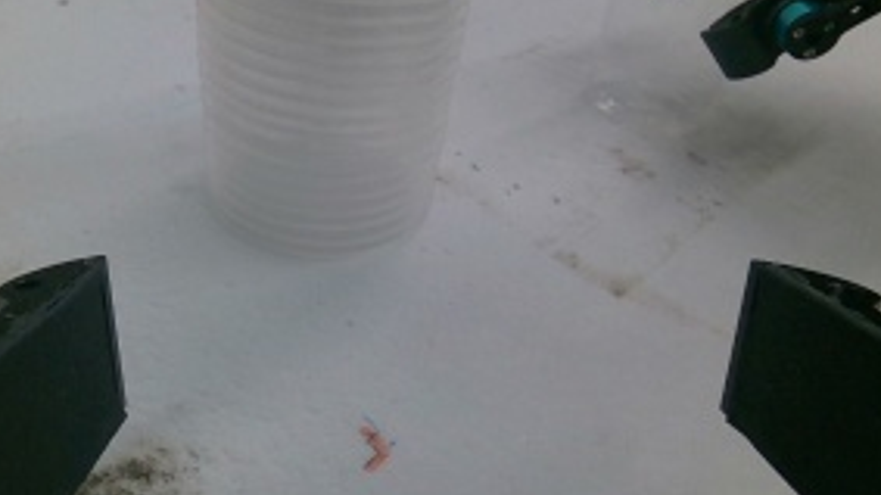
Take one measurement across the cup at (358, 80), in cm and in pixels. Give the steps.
Actual span ≈ 6.4 cm
Edges: (203, 80), (452, 80)
Apparent span = 452 − 203 = 249 px
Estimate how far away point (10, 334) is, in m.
0.073
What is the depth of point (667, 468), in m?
0.146
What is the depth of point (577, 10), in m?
0.377
